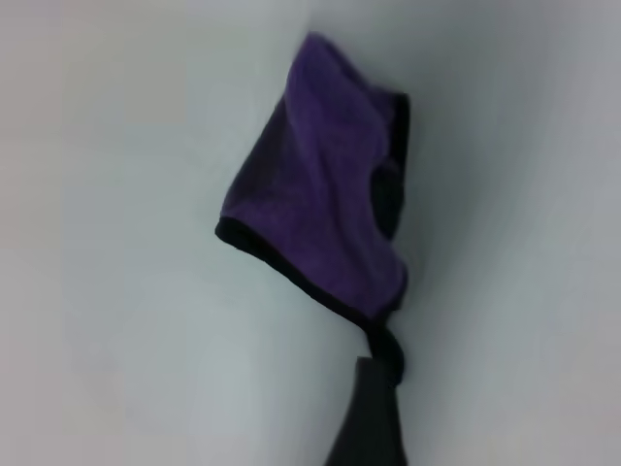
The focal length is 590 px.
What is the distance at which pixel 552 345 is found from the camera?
0.372 meters

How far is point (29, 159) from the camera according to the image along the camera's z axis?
1.091 ft

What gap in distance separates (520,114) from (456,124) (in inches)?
1.40

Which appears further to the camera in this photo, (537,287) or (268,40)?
(537,287)

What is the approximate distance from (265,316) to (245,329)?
0.015 m

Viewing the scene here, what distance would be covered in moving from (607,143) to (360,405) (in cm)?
30.1

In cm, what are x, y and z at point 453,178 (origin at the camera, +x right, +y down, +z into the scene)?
(8.7, -3.5, 34.7)

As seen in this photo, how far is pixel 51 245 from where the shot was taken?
34.5 centimetres

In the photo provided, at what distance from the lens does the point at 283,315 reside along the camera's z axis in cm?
36.1

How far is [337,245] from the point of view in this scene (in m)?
0.339

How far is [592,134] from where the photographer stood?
339 mm

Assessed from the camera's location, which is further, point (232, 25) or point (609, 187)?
point (609, 187)

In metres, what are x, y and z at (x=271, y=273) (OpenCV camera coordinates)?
(-0.020, 0.021, 0.355)

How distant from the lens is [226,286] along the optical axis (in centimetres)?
35.5

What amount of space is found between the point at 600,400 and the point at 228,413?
0.238m

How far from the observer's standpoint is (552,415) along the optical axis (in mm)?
383

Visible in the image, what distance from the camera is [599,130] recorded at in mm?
339

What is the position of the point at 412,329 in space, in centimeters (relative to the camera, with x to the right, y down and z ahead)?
(6.7, 5.7, 36.7)

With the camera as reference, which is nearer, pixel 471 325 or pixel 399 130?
pixel 399 130

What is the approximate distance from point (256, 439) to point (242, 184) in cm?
16.7

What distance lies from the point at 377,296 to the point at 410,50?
0.141 meters
